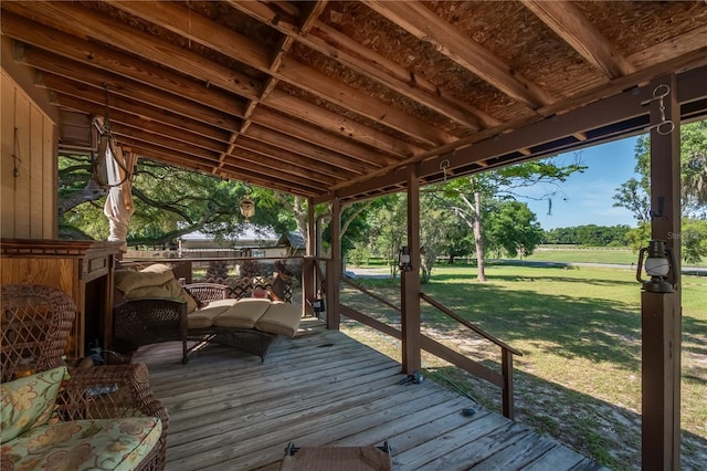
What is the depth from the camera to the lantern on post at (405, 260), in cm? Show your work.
Opposite edges: (404, 245), (404, 271)
Real span across the line of sight ~ 28.9 cm
Span in the image = 271 - 245 = 26 px
Focal length ~ 290 px
Distance = focal length * real span / span in the image = 290 * 28.9 / 26 = 322.3 cm
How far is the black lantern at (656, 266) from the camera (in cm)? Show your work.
Opposite edges: (656, 239), (656, 292)
Real span across the line of sight ~ 26.9 cm
Span in the image = 292 - 239 = 53 px
Distance = focal length * real span / span in the image = 290 * 26.9 / 53 = 147.2 cm
